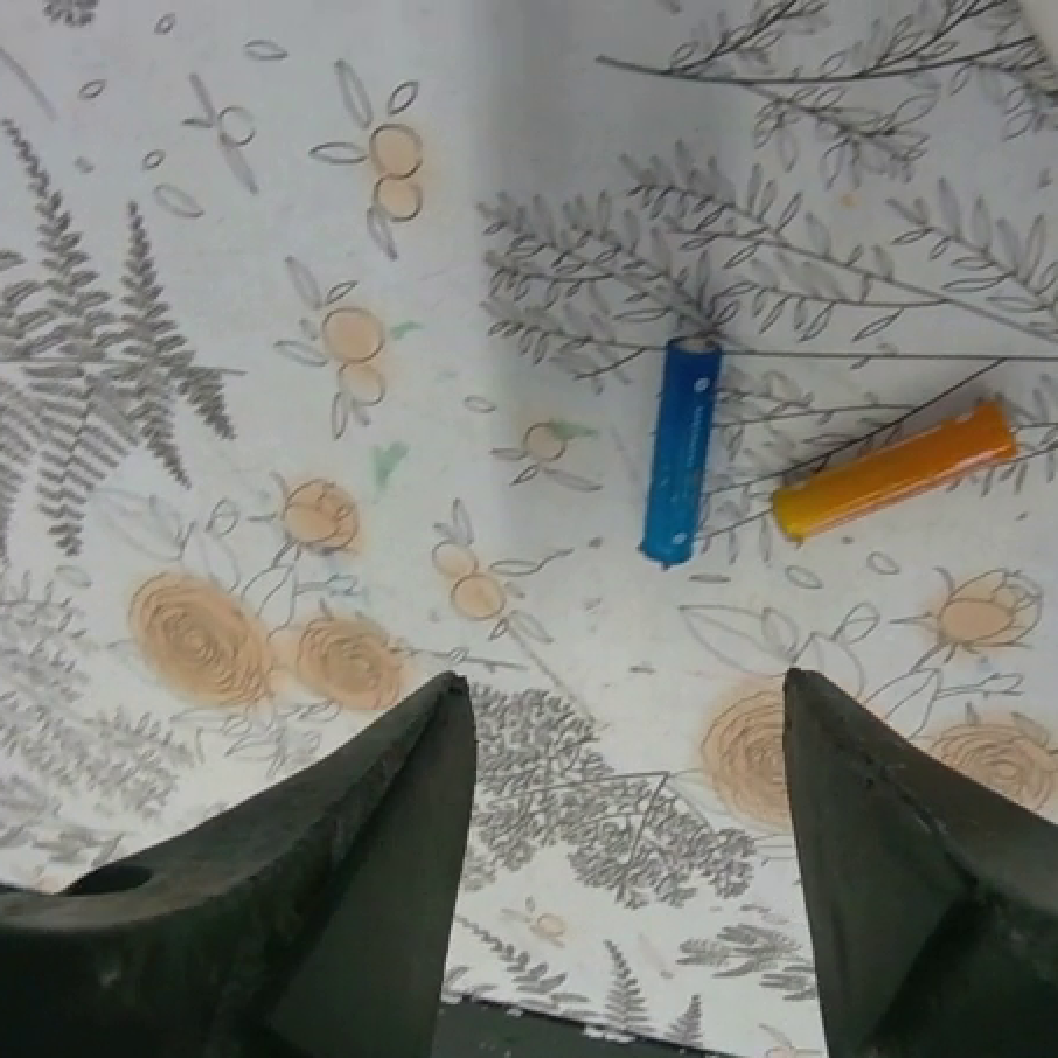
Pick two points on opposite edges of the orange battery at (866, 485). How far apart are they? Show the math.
Physical span ~ 4.2 cm
Endpoints: (778, 524), (1007, 425)
Span in the image = sqrt((1007 - 778)**2 + (524 - 425)**2) = 249 px
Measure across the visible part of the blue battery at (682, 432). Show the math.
Physical span ~ 4.4 cm
Endpoints: (664, 566), (696, 339)
Span in the image = sqrt((696 - 664)**2 + (566 - 339)**2) = 229 px
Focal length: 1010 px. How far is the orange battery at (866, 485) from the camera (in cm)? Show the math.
Distance from the camera = focal length * physical span / span in the image = 1010 * 4.2 / 249 = 17.0 cm
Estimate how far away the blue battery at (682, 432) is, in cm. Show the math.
Distance from the camera = focal length * physical span / span in the image = 1010 * 4.4 / 229 = 19.4 cm
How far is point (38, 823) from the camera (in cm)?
30.8
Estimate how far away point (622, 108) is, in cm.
16.5
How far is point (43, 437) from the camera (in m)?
0.231
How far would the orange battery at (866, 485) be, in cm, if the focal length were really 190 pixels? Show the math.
Distance from the camera = focal length * physical span / span in the image = 190 * 4.2 / 249 = 3.2 cm
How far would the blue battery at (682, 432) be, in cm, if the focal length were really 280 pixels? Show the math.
Distance from the camera = focal length * physical span / span in the image = 280 * 4.4 / 229 = 5.4 cm
